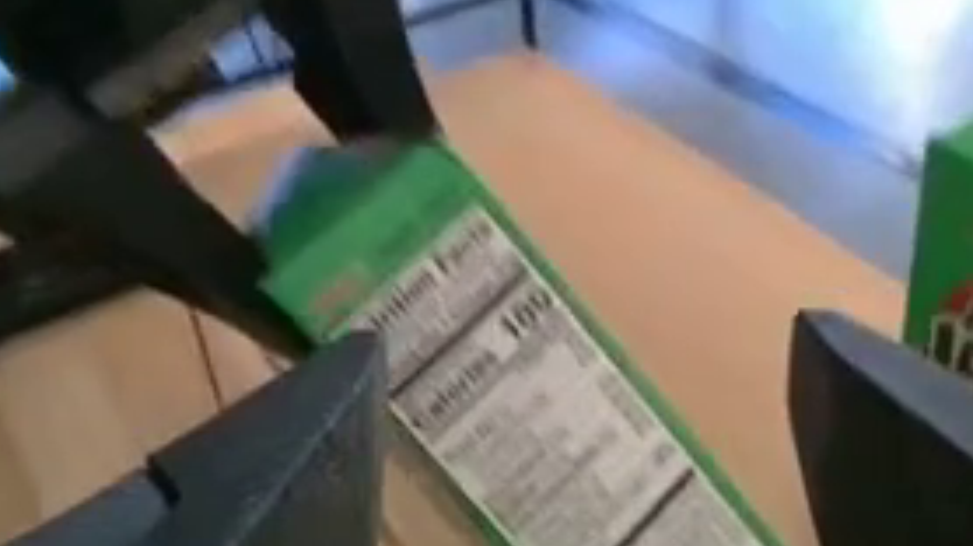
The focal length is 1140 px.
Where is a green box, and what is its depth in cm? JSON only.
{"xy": [621, 526], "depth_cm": 20.8}
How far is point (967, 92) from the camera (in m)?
2.587
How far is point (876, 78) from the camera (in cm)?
268.2
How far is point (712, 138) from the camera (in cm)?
252.8
